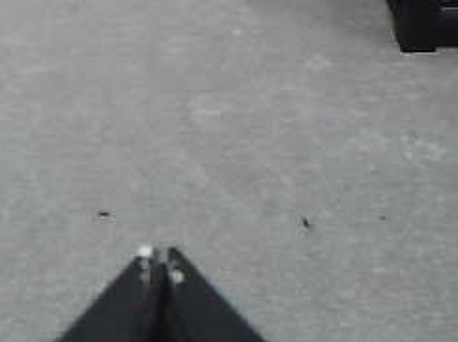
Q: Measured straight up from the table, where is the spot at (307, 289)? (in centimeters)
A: 0.0 cm
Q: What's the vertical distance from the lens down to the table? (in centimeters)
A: 20.8 cm
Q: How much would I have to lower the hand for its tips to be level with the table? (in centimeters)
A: 11.0 cm
